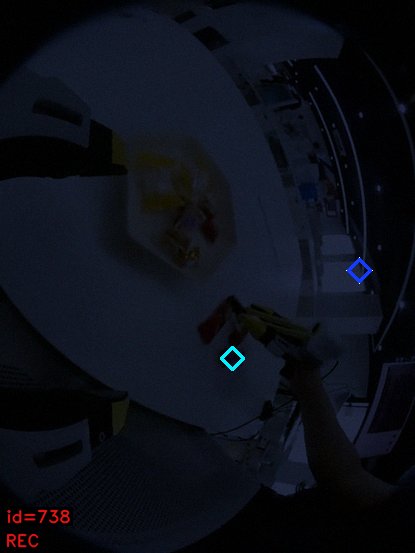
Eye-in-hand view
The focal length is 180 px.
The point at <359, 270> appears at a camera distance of 4.05 m.
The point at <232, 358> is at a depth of 0.32 m.
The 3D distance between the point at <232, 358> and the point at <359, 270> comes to 5.99 m.
